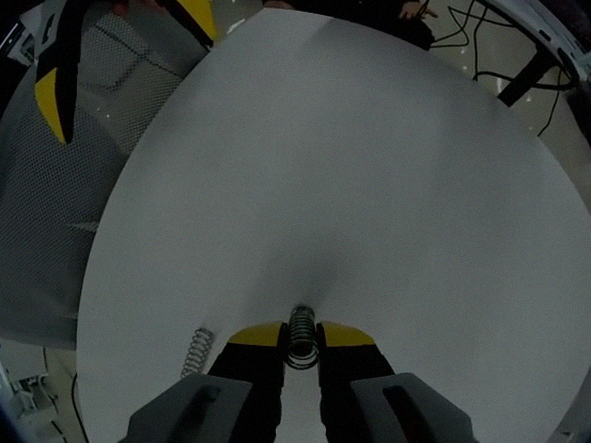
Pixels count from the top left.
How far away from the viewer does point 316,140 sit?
Maybe 0.174m.
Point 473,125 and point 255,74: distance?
approx 0.239m
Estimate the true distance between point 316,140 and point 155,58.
Roughly 0.229m.
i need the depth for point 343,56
Point 343,56 sits about 0.192m away.
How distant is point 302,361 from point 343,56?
Somewhere around 0.267m.
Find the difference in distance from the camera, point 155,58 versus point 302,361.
Point 155,58 is farther by 0.089m.
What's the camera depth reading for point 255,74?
Maybe 0.192m.
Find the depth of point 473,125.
It's about 0.173m away.
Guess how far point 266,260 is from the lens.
Close to 0.159m.
